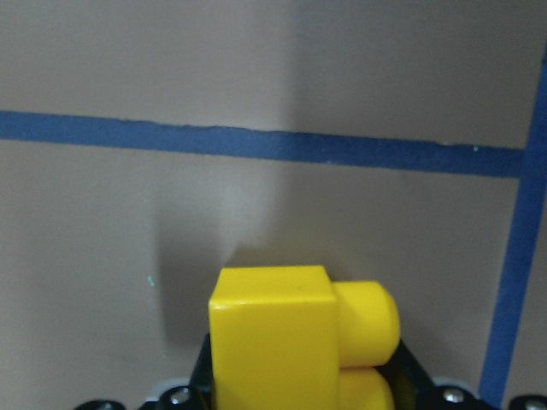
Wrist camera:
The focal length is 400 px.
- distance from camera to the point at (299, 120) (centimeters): 15.3
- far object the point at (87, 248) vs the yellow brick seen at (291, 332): point at (87, 248)
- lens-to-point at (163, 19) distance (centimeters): 15.1
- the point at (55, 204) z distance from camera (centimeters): 16.5
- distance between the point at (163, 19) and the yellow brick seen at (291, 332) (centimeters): 12.4
